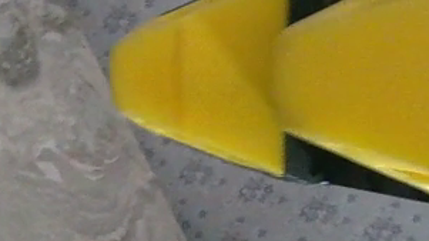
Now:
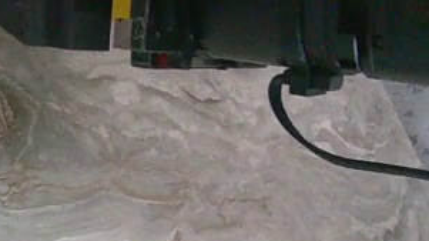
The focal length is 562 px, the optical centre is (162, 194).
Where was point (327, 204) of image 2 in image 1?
[46, 223]
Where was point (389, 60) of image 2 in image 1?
moved
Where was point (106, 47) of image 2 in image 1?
moved
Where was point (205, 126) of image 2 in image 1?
out of view
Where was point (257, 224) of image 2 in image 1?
out of view
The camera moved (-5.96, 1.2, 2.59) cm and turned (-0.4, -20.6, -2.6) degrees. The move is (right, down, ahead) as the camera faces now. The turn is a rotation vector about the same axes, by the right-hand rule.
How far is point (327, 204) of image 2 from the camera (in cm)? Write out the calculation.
In image 1: (46, 223)
Lens distortion: small
Without the rotation = (46, 223) rotated by (0.4, 20.6, 2.6) degrees = (249, 218)
Shift in x = 249 − 327 = -78 px
Pixels from centre = 249 − 162 = 87 px
Depth = (focal length × move right − pixels from centre × move ahead) / shift = (562 × (-5.96) − 87 × 2.59) / (-78) = (-3349.52 − 225.33) / (-78) = -3574.85 / (-78) = 45.8 cm
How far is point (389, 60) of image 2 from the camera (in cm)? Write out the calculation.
In image 1: it moved, so can't triangulate
Depth ≈ 15.1 cm
